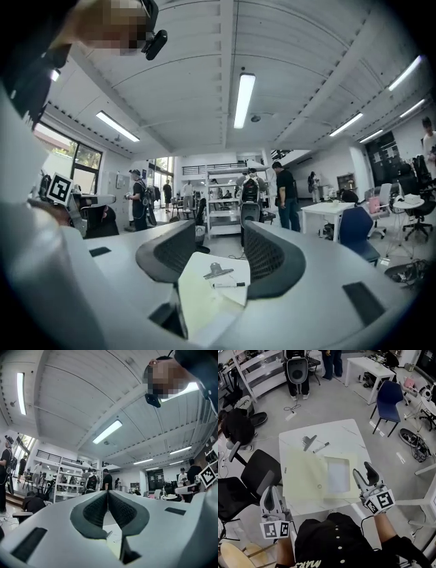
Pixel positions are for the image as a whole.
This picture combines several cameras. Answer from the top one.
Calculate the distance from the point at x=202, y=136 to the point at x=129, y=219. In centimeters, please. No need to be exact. about 378 cm
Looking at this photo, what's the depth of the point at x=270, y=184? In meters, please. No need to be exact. about 2.94 m
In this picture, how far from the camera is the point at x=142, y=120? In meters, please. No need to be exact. about 1.89 m
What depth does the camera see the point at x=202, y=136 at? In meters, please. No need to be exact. about 2.92 m
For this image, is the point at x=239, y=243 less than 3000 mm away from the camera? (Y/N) Y
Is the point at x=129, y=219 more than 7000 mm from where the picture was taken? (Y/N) N
